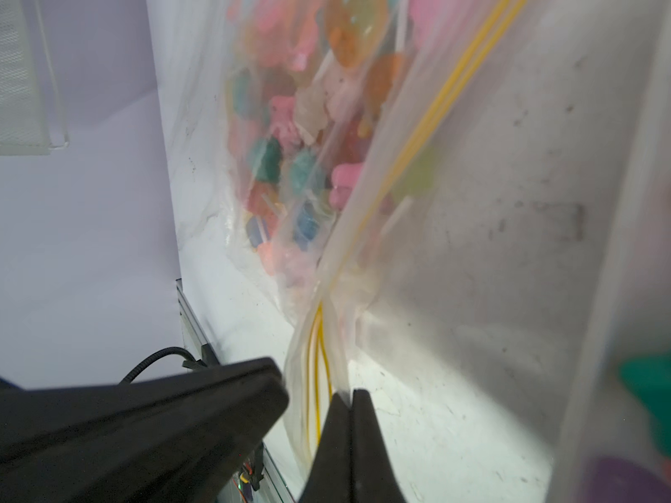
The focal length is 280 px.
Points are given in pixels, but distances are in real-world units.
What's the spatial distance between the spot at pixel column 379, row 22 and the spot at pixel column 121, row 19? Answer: 543 mm
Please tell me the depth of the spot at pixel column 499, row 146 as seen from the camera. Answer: 76 mm
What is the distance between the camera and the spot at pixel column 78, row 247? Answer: 483 mm
